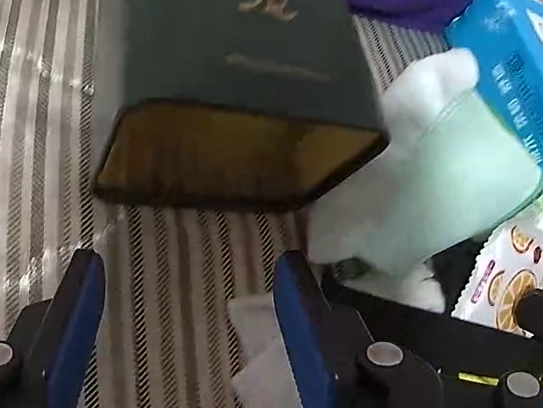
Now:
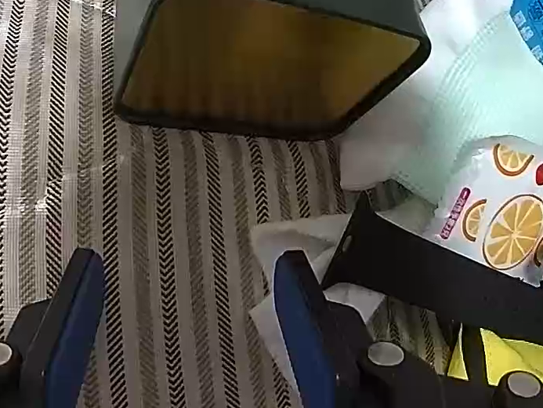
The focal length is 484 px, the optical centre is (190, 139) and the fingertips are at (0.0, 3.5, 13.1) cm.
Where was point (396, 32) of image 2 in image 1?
[354, 128]
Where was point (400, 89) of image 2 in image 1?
[365, 169]
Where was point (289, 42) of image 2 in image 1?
[251, 141]
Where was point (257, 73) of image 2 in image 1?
[225, 160]
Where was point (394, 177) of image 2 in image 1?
[358, 254]
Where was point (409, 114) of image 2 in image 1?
[373, 192]
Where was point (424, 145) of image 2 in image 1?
[387, 221]
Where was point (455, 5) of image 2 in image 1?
[421, 84]
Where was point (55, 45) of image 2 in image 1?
[36, 124]
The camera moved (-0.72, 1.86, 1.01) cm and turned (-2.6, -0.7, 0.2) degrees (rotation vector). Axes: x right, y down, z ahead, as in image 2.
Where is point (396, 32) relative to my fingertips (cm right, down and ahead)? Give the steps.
Match in image 1: (354, 128)
Lens distortion: too large to triangulate
Depth by eye ≈ 11.4 cm
Right of the camera ≈ 5.3 cm
Down from the camera ≈ -2.8 cm
From the fingertips = (right, down, depth) - fingertips = (5.3, -2.8, 11.4) - (0.0, 3.5, 13.1) = (5.3, -6.3, -1.7) cm
If I closed now, would that point be between the fingertips? no
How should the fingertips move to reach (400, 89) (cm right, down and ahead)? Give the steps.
Match in image 1: (365, 169)
Lens distortion: too large to triangulate
Depth by eye ≈ 14.7 cm
Right of the camera ≈ 6.9 cm
Down from the camera ≈ -1.6 cm
From the fingertips = (right, down, depth) - fingertips = (6.9, -1.6, 14.7) - (0.0, 3.5, 13.1) = (6.9, -5.1, 1.6) cm
If I closed now, would that point be between the fingertips? no
